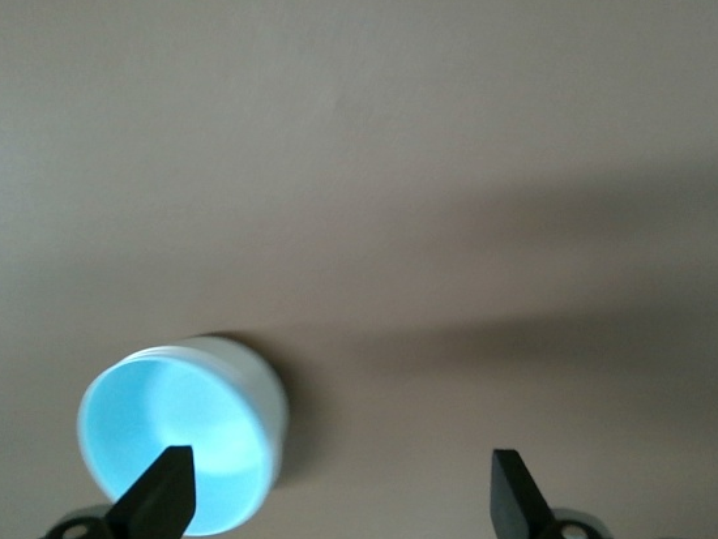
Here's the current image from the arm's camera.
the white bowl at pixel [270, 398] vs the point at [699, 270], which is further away The white bowl at pixel [270, 398]
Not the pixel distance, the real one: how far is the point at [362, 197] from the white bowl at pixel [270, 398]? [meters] 0.134 meters
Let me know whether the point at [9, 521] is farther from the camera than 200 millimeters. Yes
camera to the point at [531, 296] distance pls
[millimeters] 287 millimeters
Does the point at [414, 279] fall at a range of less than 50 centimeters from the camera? Yes
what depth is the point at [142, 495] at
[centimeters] 12.2 centimeters
